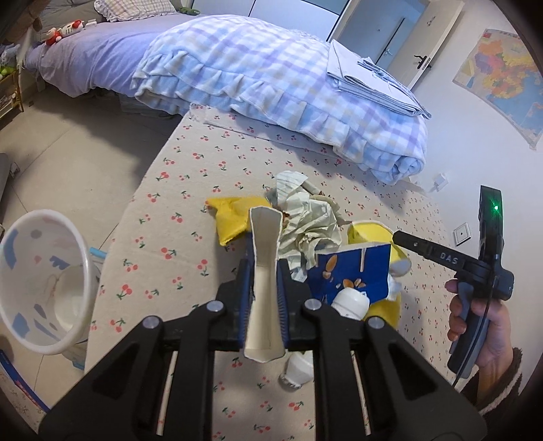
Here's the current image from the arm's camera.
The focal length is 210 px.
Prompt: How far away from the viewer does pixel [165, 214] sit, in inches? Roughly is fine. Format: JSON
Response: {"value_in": 9}

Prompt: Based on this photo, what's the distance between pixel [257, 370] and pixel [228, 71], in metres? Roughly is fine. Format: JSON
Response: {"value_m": 0.47}

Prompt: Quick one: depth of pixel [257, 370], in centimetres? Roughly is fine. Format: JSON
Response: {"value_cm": 17}

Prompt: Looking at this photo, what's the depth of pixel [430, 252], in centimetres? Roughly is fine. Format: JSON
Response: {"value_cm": 16}

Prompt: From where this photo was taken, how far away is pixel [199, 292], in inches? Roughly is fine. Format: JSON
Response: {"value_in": 8}

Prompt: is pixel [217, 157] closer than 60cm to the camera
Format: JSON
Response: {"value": true}

